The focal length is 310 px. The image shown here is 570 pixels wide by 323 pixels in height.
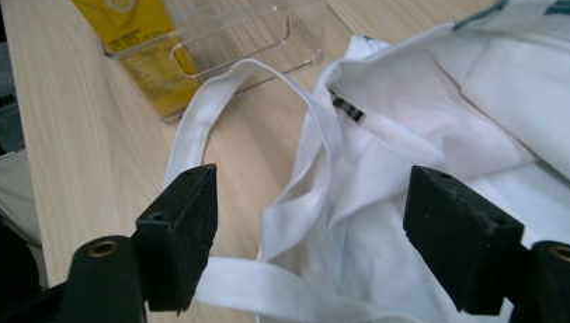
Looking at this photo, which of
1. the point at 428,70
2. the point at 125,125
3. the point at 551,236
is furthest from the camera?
the point at 125,125

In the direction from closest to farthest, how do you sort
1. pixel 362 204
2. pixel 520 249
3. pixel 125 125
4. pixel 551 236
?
pixel 520 249, pixel 362 204, pixel 551 236, pixel 125 125

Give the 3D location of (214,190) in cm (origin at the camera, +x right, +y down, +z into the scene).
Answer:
(-2.3, 0.9, 9.7)

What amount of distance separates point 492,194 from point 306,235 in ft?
0.433

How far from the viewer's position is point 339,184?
0.625 ft

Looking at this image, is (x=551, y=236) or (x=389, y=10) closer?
(x=551, y=236)

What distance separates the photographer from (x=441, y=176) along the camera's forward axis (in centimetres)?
9.2

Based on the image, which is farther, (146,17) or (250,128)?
(250,128)

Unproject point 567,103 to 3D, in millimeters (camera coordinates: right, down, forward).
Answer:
(172, -35, 186)

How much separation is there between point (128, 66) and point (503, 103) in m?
0.244

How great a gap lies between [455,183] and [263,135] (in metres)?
0.166

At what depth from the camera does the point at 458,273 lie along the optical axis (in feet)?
0.248

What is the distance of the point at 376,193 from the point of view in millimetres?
170

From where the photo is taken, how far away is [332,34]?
0.907ft

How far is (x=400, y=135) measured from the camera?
0.195 m

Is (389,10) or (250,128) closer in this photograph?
(250,128)

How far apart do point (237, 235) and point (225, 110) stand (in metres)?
0.104

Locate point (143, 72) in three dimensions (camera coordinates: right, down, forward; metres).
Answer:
(-0.094, -0.059, 0.201)

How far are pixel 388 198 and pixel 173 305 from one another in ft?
0.437

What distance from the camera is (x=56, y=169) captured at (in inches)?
9.36

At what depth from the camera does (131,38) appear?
0.179 m

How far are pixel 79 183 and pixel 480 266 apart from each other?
0.852ft

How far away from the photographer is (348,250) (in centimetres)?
18.9
